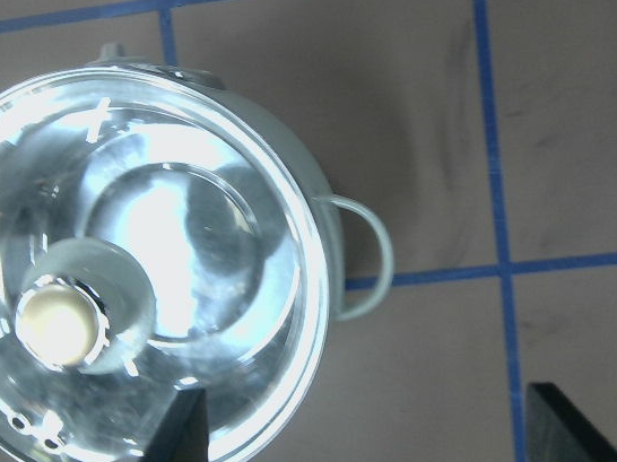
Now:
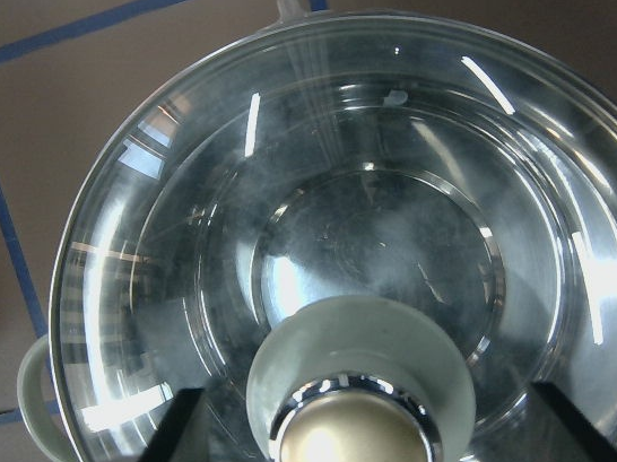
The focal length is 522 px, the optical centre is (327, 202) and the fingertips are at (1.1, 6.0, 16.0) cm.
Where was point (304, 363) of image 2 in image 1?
[65, 268]
